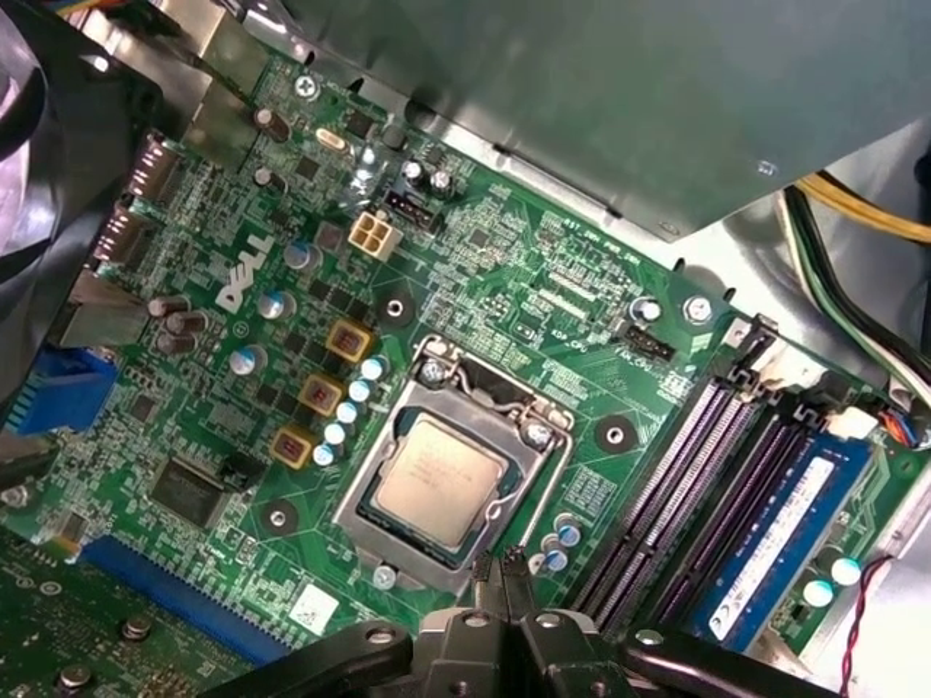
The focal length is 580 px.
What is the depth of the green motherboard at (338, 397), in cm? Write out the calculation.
Real size ≈ 17.6 cm
Edge pixels: (101, 266), (601, 543)
Size in the image = √((601 − 101)² + (543 − 266)²) = 572 px
Depth = focal length × real size ÷ size in the image = 580 × 17.6 ÷ 572 = 17.8 cm
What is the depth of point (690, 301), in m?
0.166
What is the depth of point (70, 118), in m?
0.112
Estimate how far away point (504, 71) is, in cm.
12.3
